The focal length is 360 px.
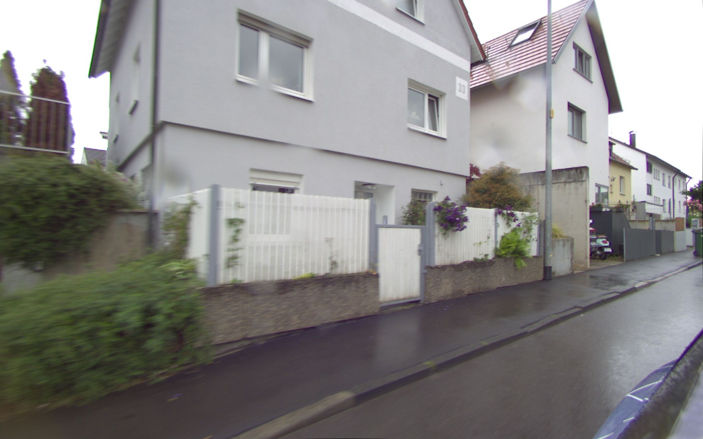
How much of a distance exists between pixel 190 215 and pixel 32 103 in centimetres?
604

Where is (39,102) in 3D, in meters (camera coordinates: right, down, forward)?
(-6.16, -2.18, 7.30)

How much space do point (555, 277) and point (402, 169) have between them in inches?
172

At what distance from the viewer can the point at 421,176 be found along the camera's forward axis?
927 centimetres

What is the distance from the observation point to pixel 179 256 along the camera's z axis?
4.47 metres

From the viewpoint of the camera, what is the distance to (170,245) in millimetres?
4601

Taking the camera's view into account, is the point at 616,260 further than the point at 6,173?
Yes

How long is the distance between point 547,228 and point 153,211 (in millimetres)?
8370

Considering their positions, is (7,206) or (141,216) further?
(141,216)

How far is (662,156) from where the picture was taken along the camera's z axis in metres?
34.3

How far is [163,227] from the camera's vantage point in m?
4.76

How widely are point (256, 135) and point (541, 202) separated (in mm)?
9189

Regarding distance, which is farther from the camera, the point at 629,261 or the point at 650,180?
the point at 650,180

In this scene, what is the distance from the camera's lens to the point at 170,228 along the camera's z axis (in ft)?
14.7

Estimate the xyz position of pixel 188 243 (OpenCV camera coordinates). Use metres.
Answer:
(-1.95, 0.34, 4.48)

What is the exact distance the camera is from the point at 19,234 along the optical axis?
444 centimetres

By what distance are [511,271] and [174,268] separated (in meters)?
6.34

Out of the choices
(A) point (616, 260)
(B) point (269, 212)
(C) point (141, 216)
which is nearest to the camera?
(B) point (269, 212)

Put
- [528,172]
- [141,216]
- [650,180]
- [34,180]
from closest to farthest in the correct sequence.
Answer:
1. [34,180]
2. [141,216]
3. [528,172]
4. [650,180]

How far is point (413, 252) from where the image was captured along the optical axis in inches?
231

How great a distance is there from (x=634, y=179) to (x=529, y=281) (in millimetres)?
28059

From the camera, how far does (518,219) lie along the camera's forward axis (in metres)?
7.79

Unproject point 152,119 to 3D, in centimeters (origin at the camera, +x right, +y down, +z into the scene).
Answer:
(-298, -141, 557)
